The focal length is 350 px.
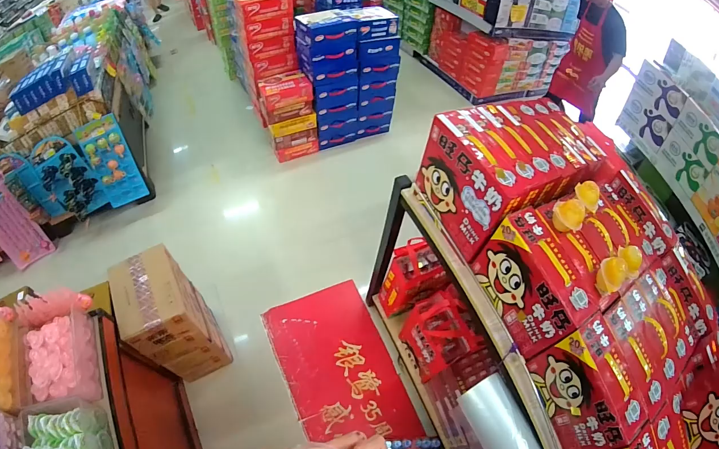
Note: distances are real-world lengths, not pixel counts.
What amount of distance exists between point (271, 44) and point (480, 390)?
1.885 meters

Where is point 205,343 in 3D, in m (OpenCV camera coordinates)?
(-0.544, 0.427, 1.112)

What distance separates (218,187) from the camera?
1935mm

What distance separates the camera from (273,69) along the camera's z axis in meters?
1.880

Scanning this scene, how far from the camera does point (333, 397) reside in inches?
54.62

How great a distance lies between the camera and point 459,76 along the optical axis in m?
2.788

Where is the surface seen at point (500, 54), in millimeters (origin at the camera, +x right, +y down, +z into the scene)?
(1151, -1319, 2342)

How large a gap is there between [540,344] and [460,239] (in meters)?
0.325

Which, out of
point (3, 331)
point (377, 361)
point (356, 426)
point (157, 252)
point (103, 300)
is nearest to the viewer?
point (3, 331)

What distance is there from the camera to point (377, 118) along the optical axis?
2.242 meters

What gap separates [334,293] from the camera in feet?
5.458

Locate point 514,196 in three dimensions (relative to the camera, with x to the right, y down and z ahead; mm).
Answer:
(324, -62, 677)

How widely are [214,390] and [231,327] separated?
335mm

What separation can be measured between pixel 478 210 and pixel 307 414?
3.620ft

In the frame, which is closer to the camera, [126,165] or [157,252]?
[157,252]

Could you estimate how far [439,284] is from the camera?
1302mm

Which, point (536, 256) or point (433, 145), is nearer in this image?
point (536, 256)

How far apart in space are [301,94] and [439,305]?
1.344m

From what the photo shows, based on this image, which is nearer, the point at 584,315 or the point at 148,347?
the point at 584,315

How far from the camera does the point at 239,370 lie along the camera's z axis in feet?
4.605

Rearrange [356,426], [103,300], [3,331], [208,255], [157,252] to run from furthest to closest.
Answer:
[208,255], [356,426], [157,252], [103,300], [3,331]

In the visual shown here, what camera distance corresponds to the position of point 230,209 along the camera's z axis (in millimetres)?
1830

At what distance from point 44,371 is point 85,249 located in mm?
1334
